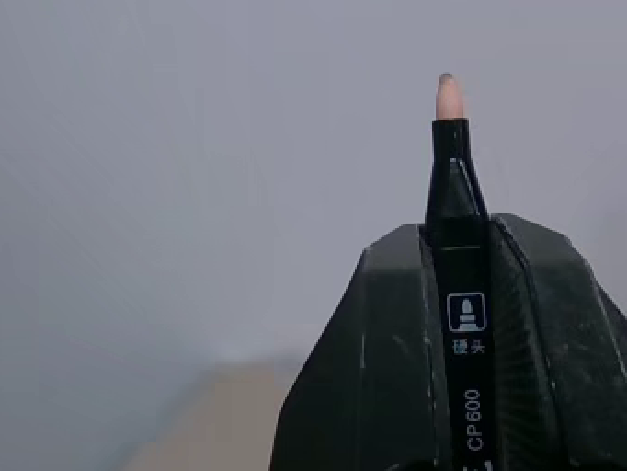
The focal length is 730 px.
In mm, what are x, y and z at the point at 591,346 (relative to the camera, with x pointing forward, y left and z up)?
(66, -26, -10)

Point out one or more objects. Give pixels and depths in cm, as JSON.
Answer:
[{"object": "red marker", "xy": [464, 343], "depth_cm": 9.0}]

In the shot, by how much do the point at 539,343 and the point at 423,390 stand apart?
0.041 ft

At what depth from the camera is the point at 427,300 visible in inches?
2.95

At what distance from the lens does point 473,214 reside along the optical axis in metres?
0.09

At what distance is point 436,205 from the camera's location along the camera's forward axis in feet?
0.32

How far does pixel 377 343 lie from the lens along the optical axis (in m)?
0.07

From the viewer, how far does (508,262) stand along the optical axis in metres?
0.08

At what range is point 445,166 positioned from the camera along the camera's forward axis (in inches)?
3.87

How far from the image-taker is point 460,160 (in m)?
0.10

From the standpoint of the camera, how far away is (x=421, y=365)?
67 millimetres

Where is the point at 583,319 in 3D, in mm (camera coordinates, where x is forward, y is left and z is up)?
(69, -26, -8)
